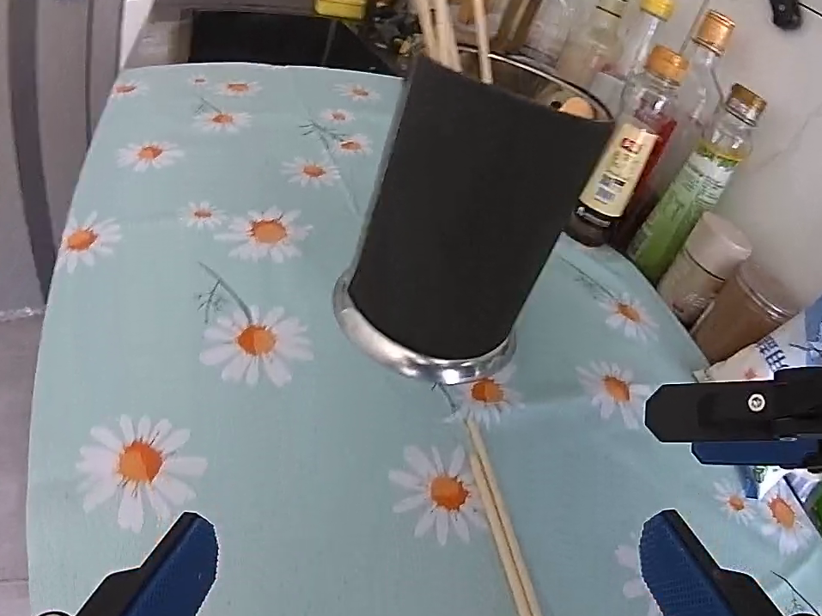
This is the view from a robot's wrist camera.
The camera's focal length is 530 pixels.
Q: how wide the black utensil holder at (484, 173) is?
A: 96 mm
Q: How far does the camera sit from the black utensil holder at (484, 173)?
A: 222 mm
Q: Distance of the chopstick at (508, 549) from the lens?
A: 245 mm
